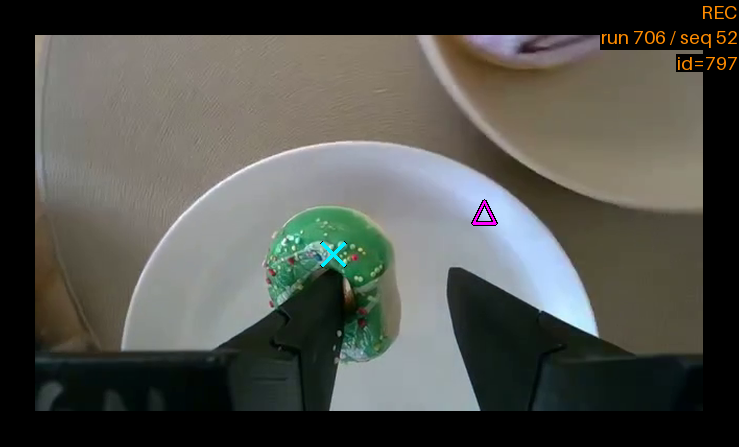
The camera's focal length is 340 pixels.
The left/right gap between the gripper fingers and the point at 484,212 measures 3.5 centimetres right.
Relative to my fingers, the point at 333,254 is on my left.
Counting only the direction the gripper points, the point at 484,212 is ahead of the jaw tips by 3.4 centimetres.
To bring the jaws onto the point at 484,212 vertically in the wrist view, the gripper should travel 1.4 centimetres up.
